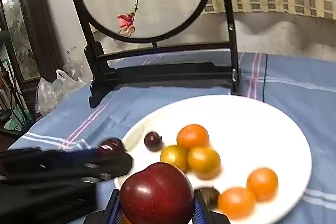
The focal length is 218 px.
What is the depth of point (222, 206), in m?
0.20
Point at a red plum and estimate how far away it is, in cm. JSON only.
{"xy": [156, 198], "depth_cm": 9.8}
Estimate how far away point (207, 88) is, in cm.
46.8
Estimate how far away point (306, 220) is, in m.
0.18
